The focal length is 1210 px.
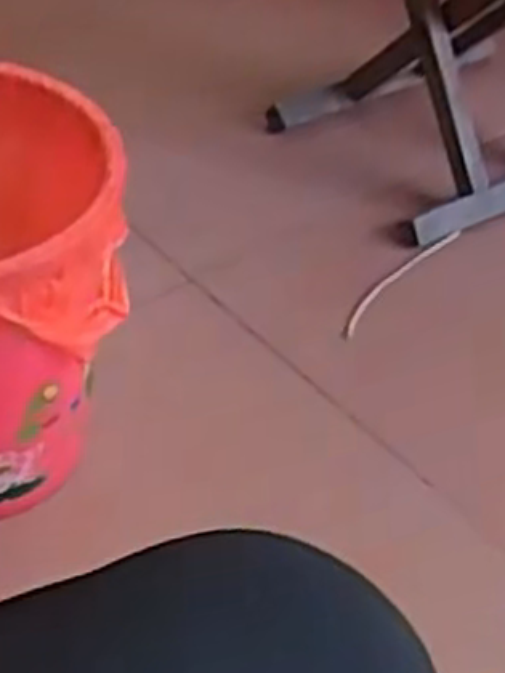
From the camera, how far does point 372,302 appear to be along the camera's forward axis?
1133 millimetres

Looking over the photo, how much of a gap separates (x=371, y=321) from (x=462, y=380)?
0.368 ft

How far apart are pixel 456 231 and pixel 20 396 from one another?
0.540 meters

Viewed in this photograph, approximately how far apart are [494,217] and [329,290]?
0.211 meters

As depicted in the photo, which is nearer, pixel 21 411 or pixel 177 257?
pixel 21 411

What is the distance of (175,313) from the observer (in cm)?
108.9

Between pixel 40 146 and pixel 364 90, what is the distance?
549mm

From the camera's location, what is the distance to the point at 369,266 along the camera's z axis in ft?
3.827

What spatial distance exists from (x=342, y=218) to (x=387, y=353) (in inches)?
6.79

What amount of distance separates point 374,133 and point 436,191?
0.104 m

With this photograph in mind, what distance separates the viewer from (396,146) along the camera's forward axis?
1264 mm

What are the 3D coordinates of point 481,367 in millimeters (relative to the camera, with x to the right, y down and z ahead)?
(202, 28, 1067)

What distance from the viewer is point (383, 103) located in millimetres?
1349

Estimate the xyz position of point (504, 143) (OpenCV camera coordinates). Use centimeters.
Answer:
(27.1, -20.7, 131.9)

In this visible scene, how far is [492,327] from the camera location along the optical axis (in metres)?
1.111

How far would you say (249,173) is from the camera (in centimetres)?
120.6

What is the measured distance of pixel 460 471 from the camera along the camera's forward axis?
38.12 inches

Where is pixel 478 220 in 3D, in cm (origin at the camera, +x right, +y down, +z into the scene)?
(22.5, -11.5, 121.6)

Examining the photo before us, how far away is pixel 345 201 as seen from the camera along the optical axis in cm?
121.5
